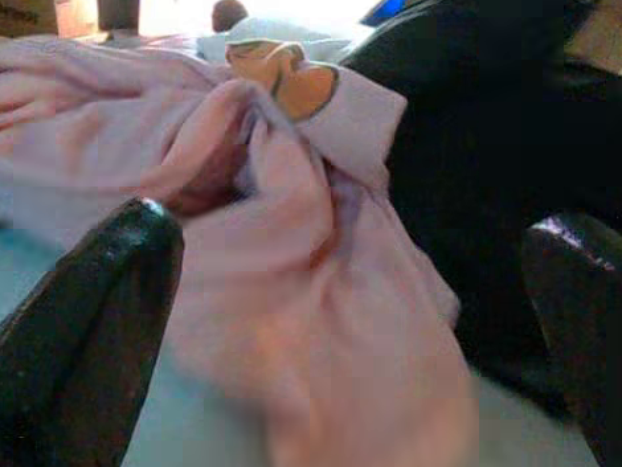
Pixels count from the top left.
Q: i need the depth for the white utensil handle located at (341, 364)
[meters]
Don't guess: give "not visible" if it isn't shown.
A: not visible
Q: Say the depth of the pink garment located at (285, 234). [meters]
Don't guess: give "not visible" if it isn't shown.
A: 0.203 metres
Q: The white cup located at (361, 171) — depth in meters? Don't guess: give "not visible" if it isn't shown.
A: not visible
